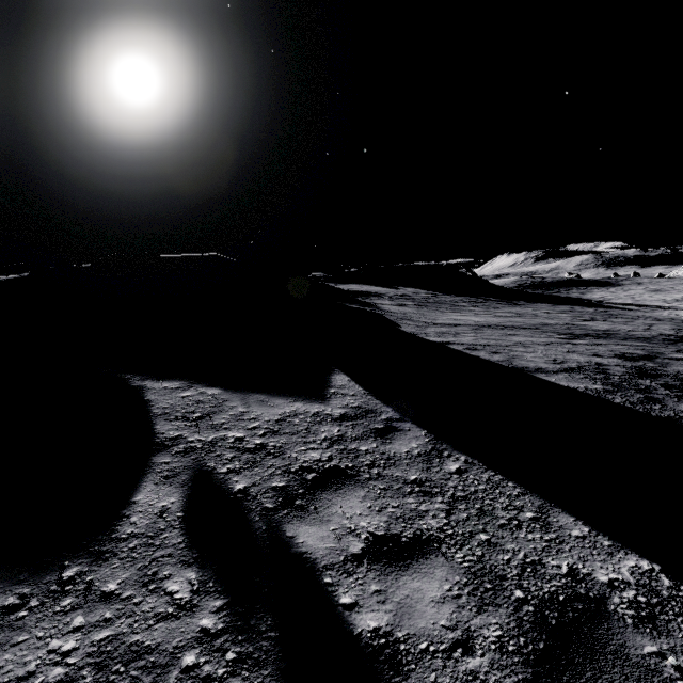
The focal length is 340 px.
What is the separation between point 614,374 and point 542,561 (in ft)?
25.4

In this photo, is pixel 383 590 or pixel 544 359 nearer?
pixel 383 590

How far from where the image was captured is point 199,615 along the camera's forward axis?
2.11 metres

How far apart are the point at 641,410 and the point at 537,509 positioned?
4463mm

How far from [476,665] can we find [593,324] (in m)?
19.9

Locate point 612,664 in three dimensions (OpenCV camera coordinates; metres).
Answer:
(1.57, 1.87, 1.98)

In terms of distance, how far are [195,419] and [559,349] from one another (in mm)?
10977

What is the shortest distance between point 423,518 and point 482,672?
1191mm

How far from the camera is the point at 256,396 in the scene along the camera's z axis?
5578mm

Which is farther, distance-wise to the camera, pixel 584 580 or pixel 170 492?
pixel 170 492

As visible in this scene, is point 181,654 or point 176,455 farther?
point 176,455

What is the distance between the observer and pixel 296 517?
2977 mm

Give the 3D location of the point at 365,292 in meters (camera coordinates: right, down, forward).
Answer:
(1.93, -3.90, 27.41)

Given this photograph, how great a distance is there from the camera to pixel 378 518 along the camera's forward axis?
119 inches

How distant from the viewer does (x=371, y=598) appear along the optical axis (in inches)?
90.2

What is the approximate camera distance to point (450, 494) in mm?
3404

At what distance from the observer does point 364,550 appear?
2.67 m

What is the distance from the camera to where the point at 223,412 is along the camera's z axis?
16.1 ft

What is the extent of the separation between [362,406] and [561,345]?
9.54 m

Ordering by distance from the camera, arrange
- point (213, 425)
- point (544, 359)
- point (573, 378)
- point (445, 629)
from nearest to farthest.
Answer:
point (445, 629) → point (213, 425) → point (573, 378) → point (544, 359)

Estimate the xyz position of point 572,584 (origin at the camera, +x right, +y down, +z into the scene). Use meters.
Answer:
(1.68, 1.77, 2.48)

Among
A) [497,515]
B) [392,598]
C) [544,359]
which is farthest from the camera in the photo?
[544,359]

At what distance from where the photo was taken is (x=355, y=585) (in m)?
2.38
